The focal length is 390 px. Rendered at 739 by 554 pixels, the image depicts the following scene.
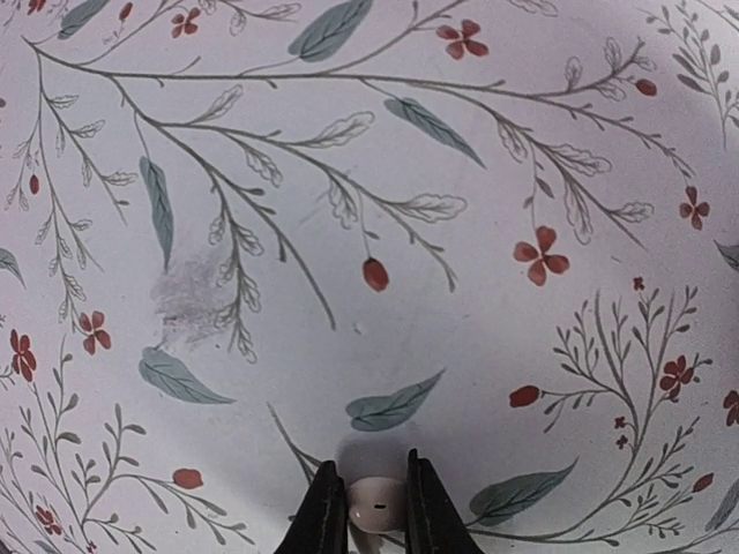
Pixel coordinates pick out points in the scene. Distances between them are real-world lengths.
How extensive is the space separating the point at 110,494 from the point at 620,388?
0.168m

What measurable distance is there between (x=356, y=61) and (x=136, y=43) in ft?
0.258

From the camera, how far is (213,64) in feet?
0.325

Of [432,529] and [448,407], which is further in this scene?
[448,407]

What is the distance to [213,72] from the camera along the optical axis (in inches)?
3.90

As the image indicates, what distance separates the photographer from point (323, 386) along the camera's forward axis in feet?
0.317

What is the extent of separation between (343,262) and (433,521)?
6.2 centimetres

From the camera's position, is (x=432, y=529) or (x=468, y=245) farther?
(x=468, y=245)

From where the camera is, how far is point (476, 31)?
0.093 m

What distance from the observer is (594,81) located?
9.0cm

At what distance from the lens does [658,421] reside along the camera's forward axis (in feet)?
0.292

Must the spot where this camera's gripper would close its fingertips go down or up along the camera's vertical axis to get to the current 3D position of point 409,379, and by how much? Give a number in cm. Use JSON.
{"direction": "up", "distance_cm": 2.6}

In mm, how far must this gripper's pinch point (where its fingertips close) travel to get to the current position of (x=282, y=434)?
27

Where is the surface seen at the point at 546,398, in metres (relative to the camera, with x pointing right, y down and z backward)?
(0.046, 0.032, -0.092)

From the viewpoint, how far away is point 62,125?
10.4 cm

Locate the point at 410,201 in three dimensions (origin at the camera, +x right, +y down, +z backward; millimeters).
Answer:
(10, -18, -95)

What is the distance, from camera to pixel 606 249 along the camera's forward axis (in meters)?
0.091

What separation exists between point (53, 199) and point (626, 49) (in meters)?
0.193

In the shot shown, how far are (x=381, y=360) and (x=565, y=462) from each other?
0.060m

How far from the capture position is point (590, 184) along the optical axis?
91 millimetres

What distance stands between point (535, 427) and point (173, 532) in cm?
11.9

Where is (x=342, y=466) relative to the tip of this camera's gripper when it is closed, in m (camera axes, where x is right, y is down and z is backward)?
(-0.009, -0.001, -0.003)

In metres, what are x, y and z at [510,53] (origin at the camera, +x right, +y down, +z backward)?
(0.039, -0.061, -0.092)

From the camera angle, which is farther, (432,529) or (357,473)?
(357,473)

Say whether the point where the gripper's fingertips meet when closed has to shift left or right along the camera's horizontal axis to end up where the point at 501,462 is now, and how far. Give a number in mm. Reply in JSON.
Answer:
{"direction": "right", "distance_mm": 33}
